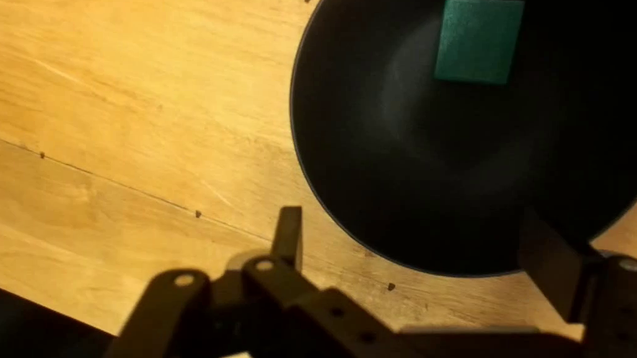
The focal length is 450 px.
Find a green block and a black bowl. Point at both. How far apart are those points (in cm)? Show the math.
Green block: pixel (479, 41), depth ≈ 25.1 cm
Black bowl: pixel (461, 154), depth ≈ 27.1 cm
Gap in the image plane ≈ 6.0 cm
Depth gap = 27.1 − 25.1 = 2.0 cm
Distance = √(gap in the image plane² + depth gap²) = √(6.0² + 2.0²) = 6.3 cm
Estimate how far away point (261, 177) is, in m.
0.316
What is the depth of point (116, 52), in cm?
31.5
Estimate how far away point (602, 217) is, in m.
0.220
